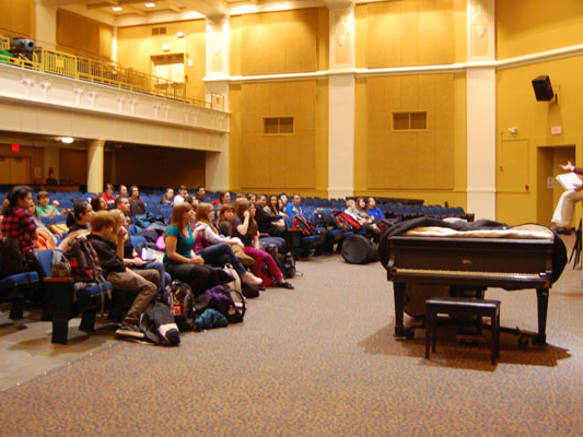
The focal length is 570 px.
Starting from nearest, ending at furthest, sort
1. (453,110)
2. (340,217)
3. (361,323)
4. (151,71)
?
1. (361,323)
2. (340,217)
3. (453,110)
4. (151,71)

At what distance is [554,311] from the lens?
576 centimetres

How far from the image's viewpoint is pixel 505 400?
3.32 meters

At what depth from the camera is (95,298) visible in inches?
180

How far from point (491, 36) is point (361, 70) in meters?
3.93

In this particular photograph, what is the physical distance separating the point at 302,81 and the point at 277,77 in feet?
2.84

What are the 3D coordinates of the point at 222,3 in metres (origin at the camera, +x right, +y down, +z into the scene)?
(-2.26, -7.07, 18.73)

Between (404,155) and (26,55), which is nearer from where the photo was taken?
(26,55)

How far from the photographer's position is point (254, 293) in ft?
21.3

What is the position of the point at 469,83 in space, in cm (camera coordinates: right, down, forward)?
(524, -397, 1658)

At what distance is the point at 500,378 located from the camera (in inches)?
146

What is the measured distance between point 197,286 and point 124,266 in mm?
822

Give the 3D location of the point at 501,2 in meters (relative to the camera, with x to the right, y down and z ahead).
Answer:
(5.95, -6.12, 15.97)

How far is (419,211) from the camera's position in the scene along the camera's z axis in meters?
13.7

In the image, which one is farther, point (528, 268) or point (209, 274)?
point (209, 274)

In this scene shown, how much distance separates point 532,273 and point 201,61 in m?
17.5

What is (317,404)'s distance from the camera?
10.7ft

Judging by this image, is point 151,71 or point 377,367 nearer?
point 377,367

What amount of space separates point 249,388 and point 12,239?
271cm

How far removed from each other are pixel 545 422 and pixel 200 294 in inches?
132

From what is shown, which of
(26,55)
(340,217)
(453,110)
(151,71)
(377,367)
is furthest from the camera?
(151,71)

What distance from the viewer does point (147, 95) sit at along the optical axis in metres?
15.9

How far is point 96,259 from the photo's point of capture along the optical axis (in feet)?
15.5
